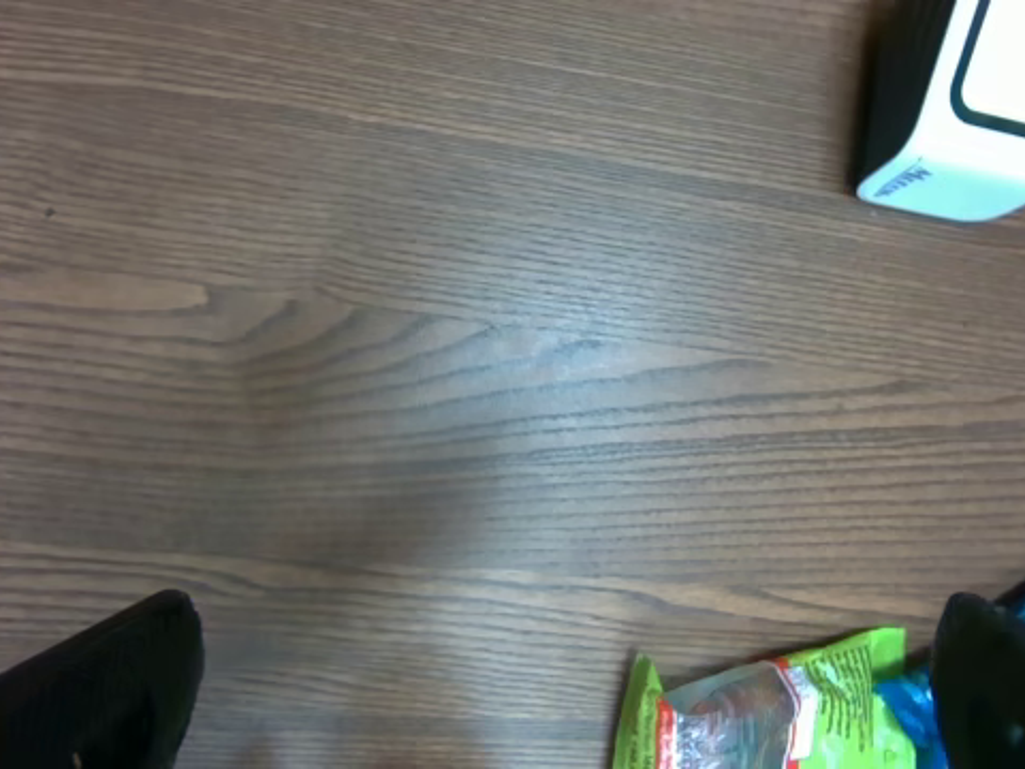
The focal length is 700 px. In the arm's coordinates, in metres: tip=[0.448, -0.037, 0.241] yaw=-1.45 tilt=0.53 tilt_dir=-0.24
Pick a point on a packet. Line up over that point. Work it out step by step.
Packet: at (793, 714)
Where the gripper would land: (453, 472)
Gap right in the image ≈ 0.177 m
Gap up in the image ≈ -0.127 m
Image right, in the arm's axes = (cos(yaw), sin(yaw)) = (cos(-1.45), sin(-1.45)) = (0.121, -0.993)
Image up, in the arm's axes = (-sin(yaw), cos(yaw)) = (0.993, 0.121)
Move = gap right * image right + gap up * image up = 0.177 * (0.121, -0.993) + (-0.127) * (0.993, 0.121) = (-0.105, -0.191) m
New position = tip + move = (0.448, -0.037) + (-0.105, -0.191) = (0.343, -0.228) m
Distance to move = sqrt((-0.105)^2 + (-0.191)^2) = 0.218 m
Lined up already (within 0.02 m)? 0.218 >= 0.02, so no
